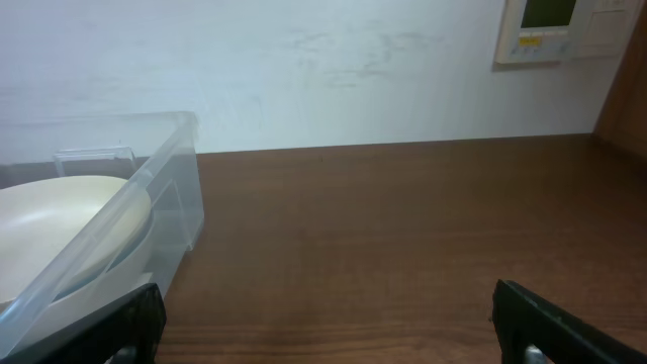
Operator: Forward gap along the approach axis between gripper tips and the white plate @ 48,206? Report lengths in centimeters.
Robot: Approx. 24.5 cm.
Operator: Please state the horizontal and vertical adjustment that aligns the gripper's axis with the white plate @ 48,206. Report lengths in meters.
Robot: It's 0.307 m left and 0.107 m down.
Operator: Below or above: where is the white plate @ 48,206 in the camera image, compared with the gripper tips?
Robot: The white plate @ 48,206 appears above the gripper tips in the camera image.
